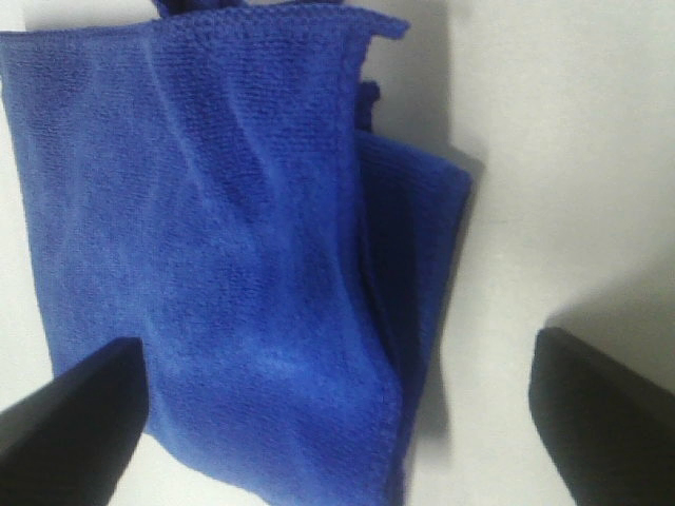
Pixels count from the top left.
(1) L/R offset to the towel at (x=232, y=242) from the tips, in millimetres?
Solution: left by 27
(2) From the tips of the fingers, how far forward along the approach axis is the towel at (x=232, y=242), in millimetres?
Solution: 29
